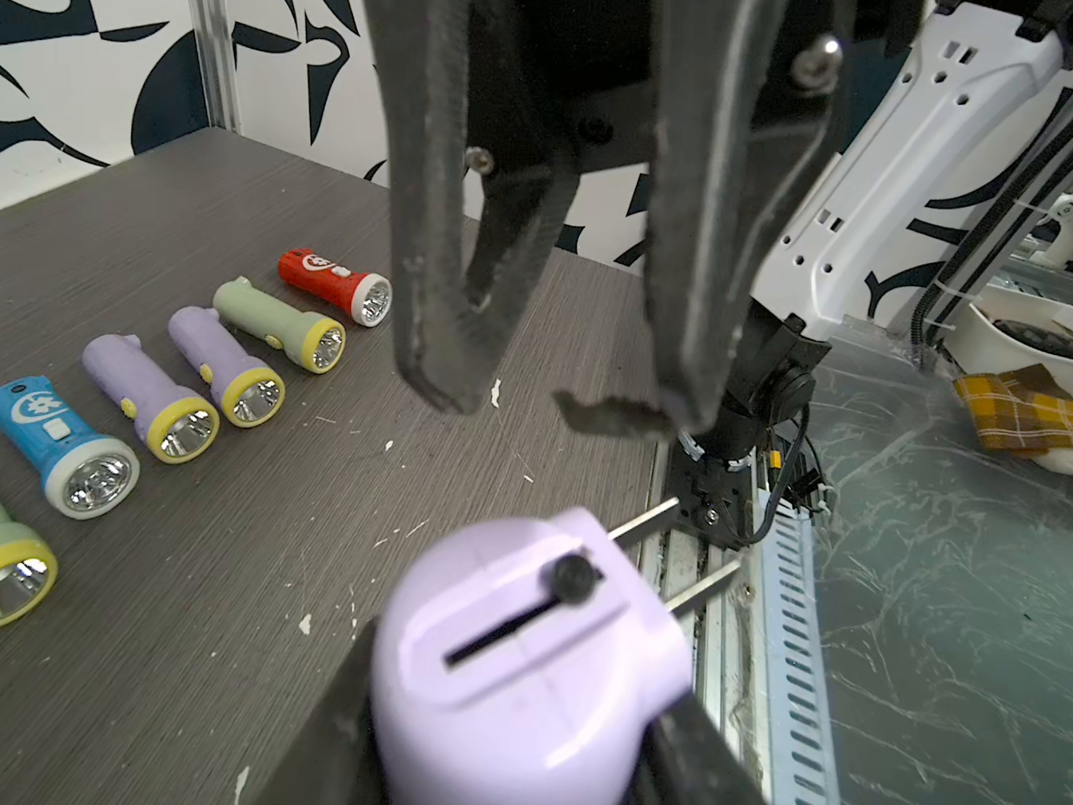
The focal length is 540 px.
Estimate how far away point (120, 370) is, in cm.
39.5
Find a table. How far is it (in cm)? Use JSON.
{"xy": [214, 233], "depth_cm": 60.7}
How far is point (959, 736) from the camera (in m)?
0.345
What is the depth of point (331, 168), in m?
0.774
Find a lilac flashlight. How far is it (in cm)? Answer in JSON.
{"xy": [530, 682], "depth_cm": 6.0}
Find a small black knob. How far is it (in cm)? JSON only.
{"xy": [576, 574], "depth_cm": 7.1}
